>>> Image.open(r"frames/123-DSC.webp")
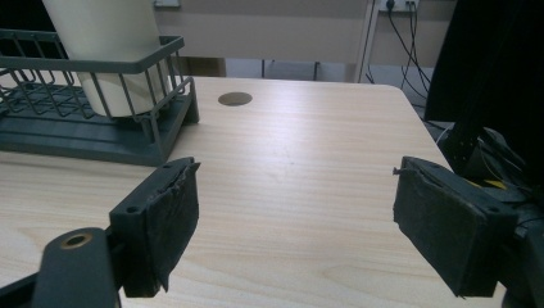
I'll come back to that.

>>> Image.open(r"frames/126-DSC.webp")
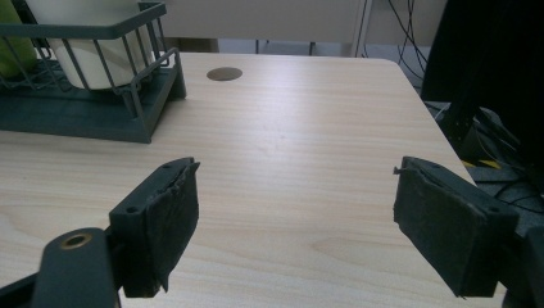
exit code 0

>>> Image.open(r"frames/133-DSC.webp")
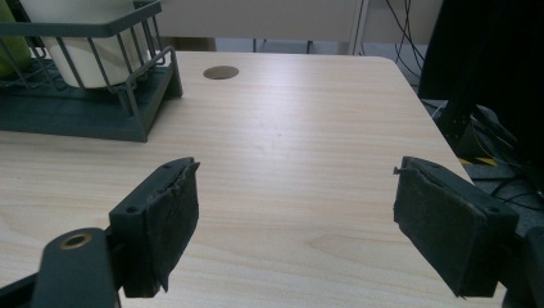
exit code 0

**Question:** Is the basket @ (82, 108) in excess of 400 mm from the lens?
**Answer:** no

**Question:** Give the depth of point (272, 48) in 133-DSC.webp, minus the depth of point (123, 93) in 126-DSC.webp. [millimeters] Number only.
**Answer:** 2017

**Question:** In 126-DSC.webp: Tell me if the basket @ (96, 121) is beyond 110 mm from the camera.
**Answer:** yes

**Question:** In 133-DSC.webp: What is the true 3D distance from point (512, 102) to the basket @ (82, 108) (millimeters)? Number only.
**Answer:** 1549

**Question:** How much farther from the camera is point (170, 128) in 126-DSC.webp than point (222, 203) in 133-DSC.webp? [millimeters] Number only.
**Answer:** 80

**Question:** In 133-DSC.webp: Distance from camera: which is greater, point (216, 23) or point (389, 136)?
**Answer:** point (216, 23)

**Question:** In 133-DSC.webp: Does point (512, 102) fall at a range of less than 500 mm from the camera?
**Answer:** no

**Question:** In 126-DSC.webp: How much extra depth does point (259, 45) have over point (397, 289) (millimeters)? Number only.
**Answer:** 2178

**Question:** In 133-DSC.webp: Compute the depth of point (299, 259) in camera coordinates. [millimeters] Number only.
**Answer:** 167

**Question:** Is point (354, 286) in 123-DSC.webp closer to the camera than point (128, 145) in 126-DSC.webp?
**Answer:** yes

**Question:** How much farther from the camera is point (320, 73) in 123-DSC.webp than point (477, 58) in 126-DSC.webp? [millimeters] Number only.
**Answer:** 1141

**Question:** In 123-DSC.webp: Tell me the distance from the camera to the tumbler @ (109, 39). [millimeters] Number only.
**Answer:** 224

